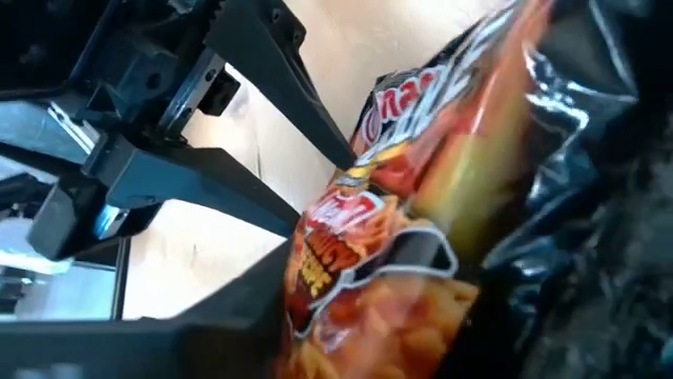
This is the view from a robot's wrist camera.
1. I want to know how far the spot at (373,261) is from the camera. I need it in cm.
~6.5 centimeters
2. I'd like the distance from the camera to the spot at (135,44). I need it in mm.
~123 millimeters
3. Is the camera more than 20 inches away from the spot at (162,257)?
no
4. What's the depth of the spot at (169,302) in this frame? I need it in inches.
~10.5 inches
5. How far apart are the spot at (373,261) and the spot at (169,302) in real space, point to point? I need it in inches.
~10.0 inches
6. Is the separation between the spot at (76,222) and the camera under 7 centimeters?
no
